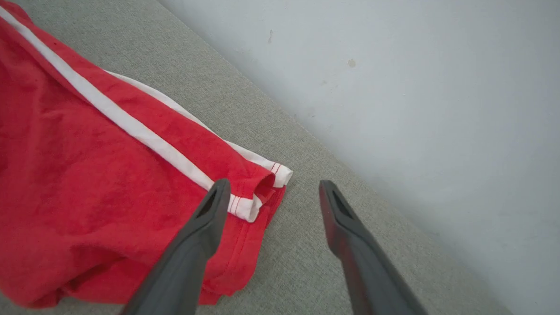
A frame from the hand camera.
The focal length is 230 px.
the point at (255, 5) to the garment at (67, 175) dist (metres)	0.297
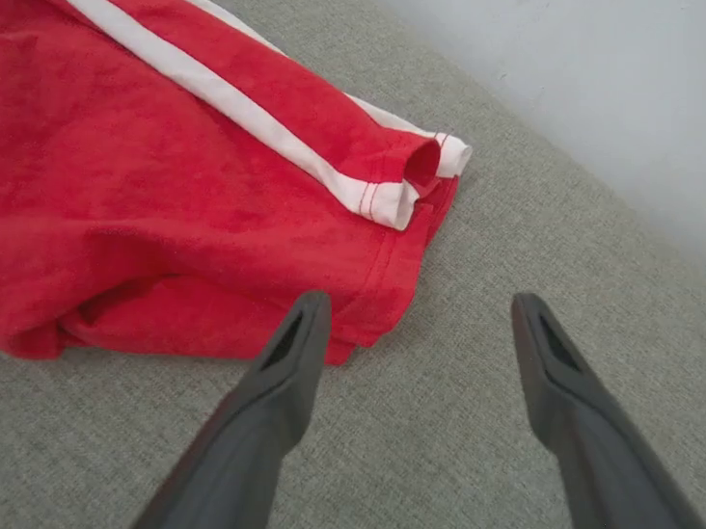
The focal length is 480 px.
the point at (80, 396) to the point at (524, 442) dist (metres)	0.166
